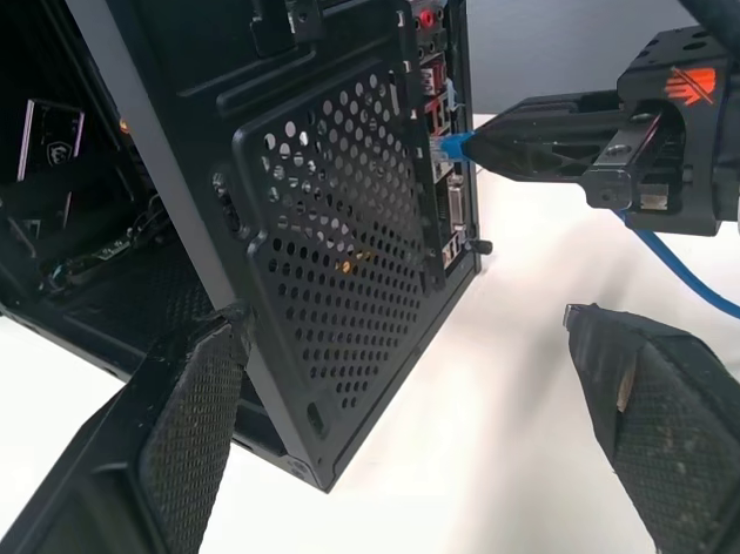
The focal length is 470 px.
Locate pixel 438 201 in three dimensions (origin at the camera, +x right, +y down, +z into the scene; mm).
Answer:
(39, -43, 265)

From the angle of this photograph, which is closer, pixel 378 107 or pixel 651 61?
pixel 651 61

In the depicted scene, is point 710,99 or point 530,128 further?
point 530,128

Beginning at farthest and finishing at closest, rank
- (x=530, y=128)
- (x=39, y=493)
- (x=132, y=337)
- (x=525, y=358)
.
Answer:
(x=132, y=337)
(x=525, y=358)
(x=530, y=128)
(x=39, y=493)

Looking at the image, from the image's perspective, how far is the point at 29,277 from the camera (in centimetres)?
40.8

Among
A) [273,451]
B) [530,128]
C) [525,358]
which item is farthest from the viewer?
[525,358]

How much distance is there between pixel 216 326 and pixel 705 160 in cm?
15.0

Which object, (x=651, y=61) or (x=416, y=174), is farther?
(x=416, y=174)

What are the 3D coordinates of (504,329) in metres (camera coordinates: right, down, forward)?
(0.085, 0.033, 0.292)

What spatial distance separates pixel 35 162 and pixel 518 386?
0.447 metres

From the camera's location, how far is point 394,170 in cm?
21.6

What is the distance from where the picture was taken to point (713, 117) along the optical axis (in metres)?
0.134

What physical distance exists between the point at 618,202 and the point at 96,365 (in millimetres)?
344

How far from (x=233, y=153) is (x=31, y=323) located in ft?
1.138

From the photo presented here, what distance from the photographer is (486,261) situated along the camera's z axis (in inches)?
13.87

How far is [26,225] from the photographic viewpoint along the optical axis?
40.4cm

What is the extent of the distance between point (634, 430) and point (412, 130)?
177 mm

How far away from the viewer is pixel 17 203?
0.398 m

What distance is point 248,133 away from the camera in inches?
5.71

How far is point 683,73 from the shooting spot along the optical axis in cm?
13.4

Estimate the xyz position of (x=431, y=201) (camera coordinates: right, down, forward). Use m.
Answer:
(0.033, -0.041, 0.249)

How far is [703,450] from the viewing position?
6.0cm

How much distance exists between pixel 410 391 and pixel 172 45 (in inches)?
8.11
